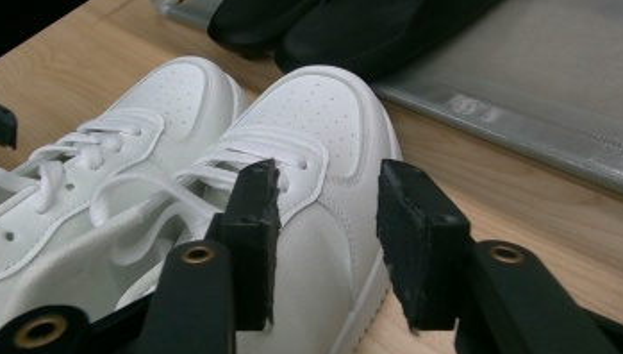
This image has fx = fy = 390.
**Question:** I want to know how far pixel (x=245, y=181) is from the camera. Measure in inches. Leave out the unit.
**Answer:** 3.7

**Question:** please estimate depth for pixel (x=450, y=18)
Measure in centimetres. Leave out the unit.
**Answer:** 26.6

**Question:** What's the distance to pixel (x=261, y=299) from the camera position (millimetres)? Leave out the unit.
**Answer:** 78

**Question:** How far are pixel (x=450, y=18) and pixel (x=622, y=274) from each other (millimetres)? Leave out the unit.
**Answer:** 181

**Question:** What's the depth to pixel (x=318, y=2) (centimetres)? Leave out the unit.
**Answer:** 30.3

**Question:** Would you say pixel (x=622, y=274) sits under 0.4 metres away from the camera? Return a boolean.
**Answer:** True

